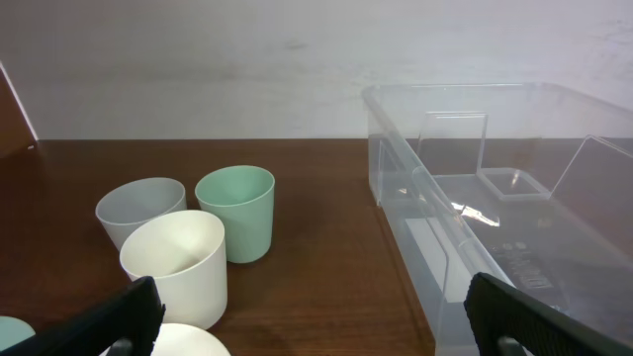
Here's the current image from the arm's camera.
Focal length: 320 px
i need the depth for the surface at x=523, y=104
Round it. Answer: 45 cm.
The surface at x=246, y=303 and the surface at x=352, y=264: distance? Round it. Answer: 11 cm.
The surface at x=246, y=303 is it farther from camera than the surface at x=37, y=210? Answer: No.
